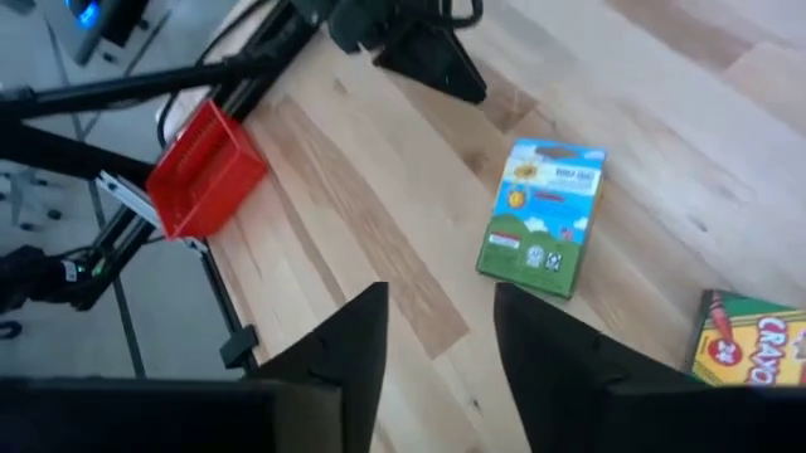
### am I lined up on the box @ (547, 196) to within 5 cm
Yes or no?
No

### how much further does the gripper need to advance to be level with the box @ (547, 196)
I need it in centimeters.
20.5 cm

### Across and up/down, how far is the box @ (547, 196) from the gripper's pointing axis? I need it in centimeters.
Right by 9.8 cm, then down by 3.1 cm

